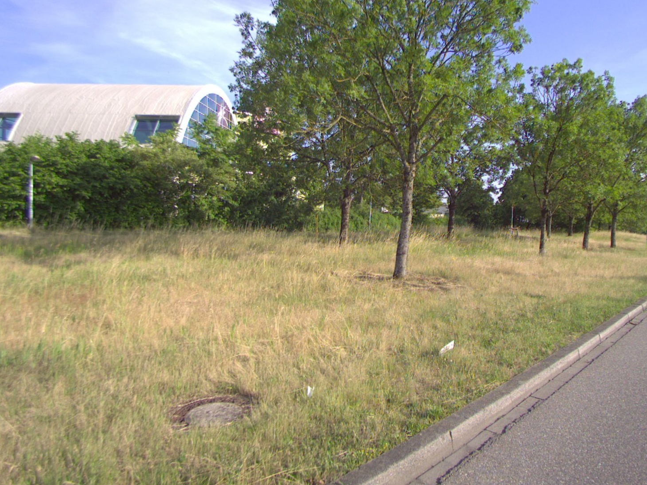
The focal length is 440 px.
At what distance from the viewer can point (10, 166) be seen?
928 inches

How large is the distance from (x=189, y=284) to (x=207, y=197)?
21.3 m

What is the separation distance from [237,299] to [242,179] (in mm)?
25183

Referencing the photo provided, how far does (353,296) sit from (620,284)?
691 centimetres

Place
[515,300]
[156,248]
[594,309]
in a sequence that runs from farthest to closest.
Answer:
1. [156,248]
2. [515,300]
3. [594,309]

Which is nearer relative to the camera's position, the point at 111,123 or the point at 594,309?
the point at 594,309

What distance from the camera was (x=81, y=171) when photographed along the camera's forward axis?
77.7 feet

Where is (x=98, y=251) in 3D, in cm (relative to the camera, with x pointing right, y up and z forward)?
(-646, -24, 1327)

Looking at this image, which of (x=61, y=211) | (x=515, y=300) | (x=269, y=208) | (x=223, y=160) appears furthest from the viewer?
(x=269, y=208)

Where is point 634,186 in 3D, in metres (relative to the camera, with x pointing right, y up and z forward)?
(19.86, 3.43, 26.67)

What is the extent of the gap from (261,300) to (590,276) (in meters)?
9.26

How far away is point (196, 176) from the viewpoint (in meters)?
29.1

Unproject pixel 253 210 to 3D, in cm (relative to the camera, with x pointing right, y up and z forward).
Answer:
(-493, 218, 3170)

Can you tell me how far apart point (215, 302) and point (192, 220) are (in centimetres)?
2244

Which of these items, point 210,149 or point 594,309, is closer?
point 594,309

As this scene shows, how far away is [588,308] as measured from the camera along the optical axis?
714 cm

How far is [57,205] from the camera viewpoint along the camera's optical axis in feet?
75.4

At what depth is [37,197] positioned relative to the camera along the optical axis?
2238 cm

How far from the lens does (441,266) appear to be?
13.5 meters

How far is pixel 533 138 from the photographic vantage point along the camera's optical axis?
20.0 meters

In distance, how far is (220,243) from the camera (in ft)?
47.4

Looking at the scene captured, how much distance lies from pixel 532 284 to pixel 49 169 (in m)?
23.0

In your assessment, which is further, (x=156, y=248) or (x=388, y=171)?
(x=388, y=171)
